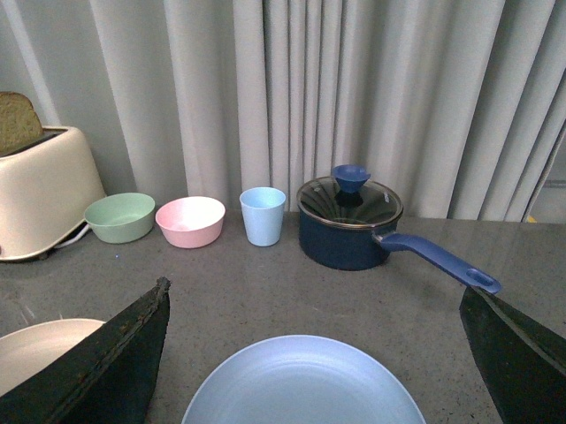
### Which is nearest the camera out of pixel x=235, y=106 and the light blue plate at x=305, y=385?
light blue plate at x=305, y=385

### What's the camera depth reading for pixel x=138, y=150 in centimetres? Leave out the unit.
65.7

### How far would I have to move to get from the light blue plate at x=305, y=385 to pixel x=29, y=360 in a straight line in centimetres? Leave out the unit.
30.4

